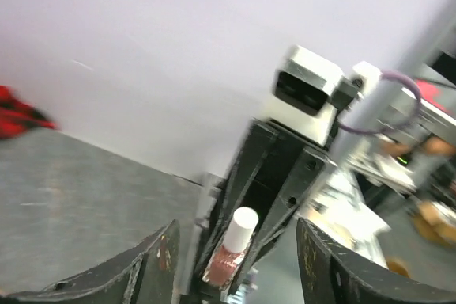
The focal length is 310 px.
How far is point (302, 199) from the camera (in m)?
0.235
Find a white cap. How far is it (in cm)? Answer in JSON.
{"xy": [245, 219], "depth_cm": 18.1}
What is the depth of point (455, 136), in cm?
90.2
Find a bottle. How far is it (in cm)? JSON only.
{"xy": [227, 257], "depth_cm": 20.0}
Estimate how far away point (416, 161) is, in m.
1.406
